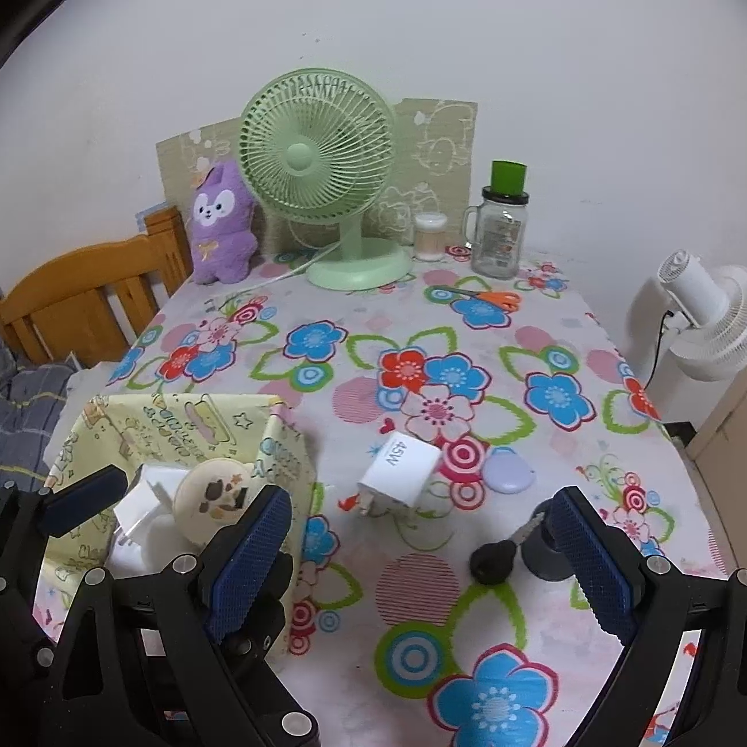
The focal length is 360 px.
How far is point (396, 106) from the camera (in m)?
0.442
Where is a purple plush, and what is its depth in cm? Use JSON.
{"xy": [223, 242], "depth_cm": 48.3}
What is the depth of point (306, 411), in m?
0.333
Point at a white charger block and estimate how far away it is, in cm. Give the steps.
Location: (401, 468)
Endpoints: (380, 507), (415, 438)
Apparent size = √((415 − 380)² + (507 − 438)²) = 77 px
Real size ≈ 6.1 cm
Depth = focal length × real size ÷ apparent size = 360 × 6.1 ÷ 77 = 28.5 cm
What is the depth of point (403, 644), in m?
0.192
